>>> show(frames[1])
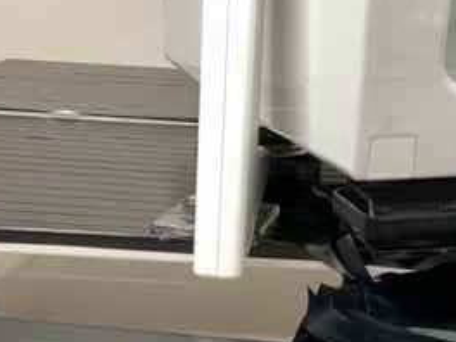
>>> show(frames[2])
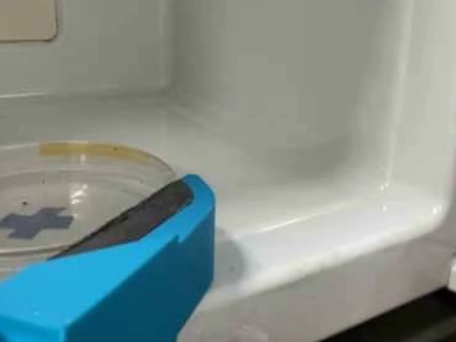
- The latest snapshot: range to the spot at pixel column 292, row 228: 21.1 cm
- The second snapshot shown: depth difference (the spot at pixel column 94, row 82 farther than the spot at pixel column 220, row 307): 25.0 cm
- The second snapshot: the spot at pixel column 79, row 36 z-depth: 40.9 cm
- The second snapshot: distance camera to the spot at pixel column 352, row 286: 20.2 cm
